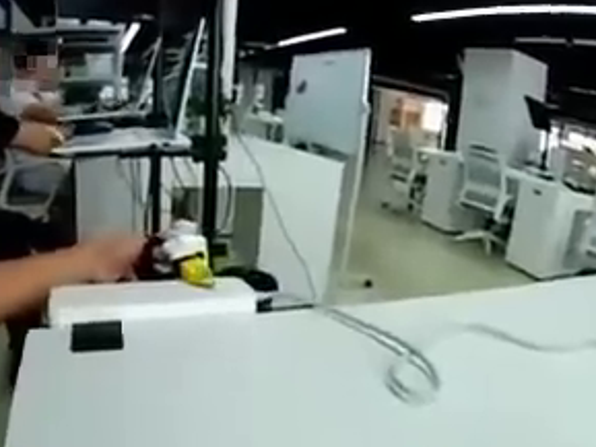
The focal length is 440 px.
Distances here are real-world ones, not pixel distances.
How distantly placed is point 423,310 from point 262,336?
0.757ft

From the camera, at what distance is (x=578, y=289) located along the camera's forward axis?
0.716 metres

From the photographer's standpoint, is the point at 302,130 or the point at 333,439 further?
the point at 302,130

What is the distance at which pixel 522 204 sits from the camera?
332.8 centimetres

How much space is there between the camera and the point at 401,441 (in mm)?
293

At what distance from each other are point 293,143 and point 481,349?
2.608 meters

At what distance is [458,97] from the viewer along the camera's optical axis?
586.5 cm

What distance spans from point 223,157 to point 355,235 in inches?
108.03

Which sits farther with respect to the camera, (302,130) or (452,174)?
(452,174)

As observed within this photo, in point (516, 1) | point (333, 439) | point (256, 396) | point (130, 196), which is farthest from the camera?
point (516, 1)

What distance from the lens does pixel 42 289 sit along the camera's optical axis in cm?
43.2

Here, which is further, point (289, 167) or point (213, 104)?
point (289, 167)

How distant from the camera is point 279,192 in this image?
2.015 m

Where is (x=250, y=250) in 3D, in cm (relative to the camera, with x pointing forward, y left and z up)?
(199.1, 21.8, -12.3)

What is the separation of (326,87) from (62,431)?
8.441ft

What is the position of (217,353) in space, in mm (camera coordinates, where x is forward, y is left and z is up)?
(382, 72, -119)

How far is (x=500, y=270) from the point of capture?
3313 mm

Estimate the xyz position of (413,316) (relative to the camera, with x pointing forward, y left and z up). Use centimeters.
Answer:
(51.6, -14.5, -11.0)

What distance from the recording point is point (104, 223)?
5.460ft

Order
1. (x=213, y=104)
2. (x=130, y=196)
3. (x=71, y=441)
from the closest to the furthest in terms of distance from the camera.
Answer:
(x=71, y=441), (x=213, y=104), (x=130, y=196)

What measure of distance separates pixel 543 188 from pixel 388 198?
224.2 cm

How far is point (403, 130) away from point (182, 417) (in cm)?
553.3

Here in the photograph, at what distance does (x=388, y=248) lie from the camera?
3.467 meters
